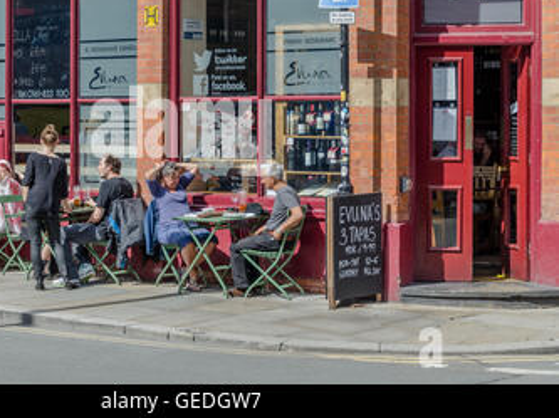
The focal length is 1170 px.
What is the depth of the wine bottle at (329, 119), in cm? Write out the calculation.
Opposite edges: (329, 104), (329, 134)
Actual span ~ 34.4 cm
Span in pixels = 134 - 104 = 30 px
Depth = focal length * actual span / span in pixels = 1170 * 34.4 / 30 = 1341.6 cm
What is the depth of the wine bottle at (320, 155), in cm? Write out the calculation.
Opposite edges: (320, 139), (319, 171)
Actual span ~ 35.6 cm
Span in pixels = sqrt((320 - 319)**2 + (171 - 139)**2) = 32 px
Depth = focal length * actual span / span in pixels = 1170 * 35.6 / 32 = 1301.6 cm
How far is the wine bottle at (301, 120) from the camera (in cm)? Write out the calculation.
Opposite edges: (302, 105), (302, 135)
Actual span ~ 33.5 cm
Span in pixels = 135 - 105 = 30 px
Depth = focal length * actual span / span in pixels = 1170 * 33.5 / 30 = 1306.5 cm
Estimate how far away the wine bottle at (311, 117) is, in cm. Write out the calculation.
Opposite edges: (311, 102), (310, 132)
Actual span ~ 34.1 cm
Span in pixels = sqrt((311 - 310)**2 + (132 - 102)**2) = 30 px
Depth = focal length * actual span / span in pixels = 1170 * 34.1 / 30 = 1329.9 cm
